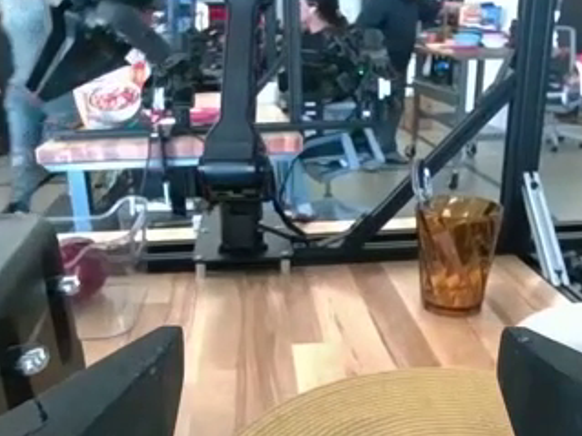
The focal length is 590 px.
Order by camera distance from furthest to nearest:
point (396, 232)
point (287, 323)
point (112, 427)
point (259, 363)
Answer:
1. point (396, 232)
2. point (287, 323)
3. point (259, 363)
4. point (112, 427)

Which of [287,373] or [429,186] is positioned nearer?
[287,373]

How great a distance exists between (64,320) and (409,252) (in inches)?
19.40

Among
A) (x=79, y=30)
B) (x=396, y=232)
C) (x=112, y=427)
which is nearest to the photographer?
(x=112, y=427)

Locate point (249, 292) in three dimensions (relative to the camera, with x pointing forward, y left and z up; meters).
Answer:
(0.702, 0.050, -0.090)

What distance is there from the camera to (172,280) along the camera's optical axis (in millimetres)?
747

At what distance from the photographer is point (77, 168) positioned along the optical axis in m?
1.815

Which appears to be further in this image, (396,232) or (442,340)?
(396,232)

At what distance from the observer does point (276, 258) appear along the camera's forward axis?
76.1 cm

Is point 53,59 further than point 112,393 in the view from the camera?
Yes

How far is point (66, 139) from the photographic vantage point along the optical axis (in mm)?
1853

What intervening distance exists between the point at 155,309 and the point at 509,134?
0.481 metres

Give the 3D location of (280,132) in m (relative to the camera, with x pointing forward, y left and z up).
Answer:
(1.844, 0.033, 0.262)

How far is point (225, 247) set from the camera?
30.50 inches

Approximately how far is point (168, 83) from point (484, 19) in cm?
266.4

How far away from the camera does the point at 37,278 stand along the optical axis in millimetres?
373

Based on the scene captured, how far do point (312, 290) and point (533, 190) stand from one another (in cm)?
30.8

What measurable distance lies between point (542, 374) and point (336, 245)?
0.690 m

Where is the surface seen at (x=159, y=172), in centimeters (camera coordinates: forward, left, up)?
(184.3, 40.5, 13.9)

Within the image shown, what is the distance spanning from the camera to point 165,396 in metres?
0.092

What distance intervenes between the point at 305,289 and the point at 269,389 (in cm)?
21.6

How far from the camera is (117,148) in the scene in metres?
1.826

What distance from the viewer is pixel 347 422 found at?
0.451m
